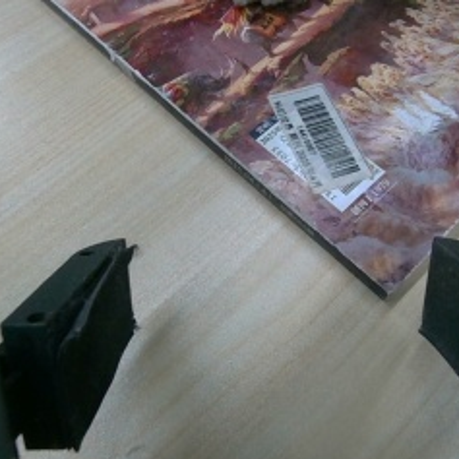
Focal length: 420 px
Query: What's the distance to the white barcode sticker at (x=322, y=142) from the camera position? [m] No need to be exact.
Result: Around 0.13 m.
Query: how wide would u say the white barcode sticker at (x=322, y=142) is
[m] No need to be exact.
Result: 0.02 m wide.
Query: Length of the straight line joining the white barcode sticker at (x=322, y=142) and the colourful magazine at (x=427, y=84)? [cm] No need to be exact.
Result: ~4 cm
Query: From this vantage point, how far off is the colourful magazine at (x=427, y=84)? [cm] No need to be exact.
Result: It's 14 cm away.
